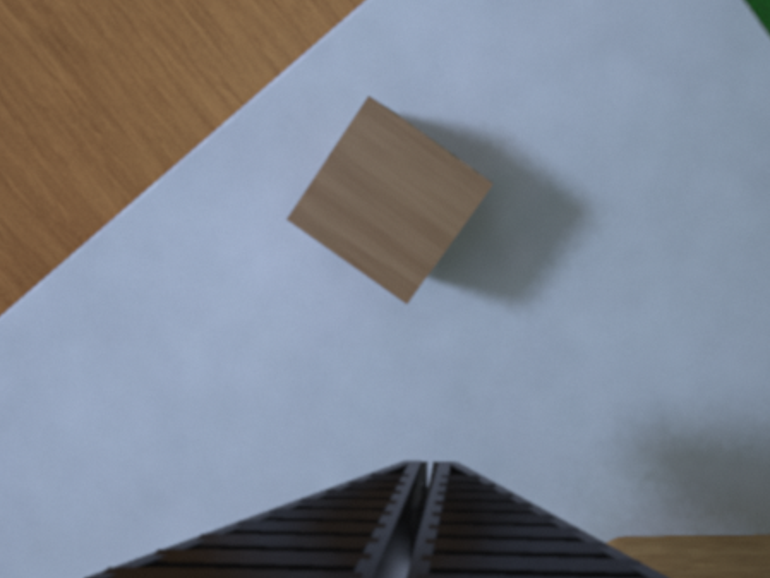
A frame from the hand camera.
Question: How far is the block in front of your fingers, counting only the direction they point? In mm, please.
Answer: around 31 mm

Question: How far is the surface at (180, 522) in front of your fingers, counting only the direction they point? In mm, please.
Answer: around 83 mm

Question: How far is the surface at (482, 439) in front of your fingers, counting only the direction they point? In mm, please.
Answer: around 77 mm

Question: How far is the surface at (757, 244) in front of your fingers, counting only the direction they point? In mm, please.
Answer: around 69 mm

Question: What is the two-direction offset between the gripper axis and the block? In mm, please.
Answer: 13 mm left, 63 mm up

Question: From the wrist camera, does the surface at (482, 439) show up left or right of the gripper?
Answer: right

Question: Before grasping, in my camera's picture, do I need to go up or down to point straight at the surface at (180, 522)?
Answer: down

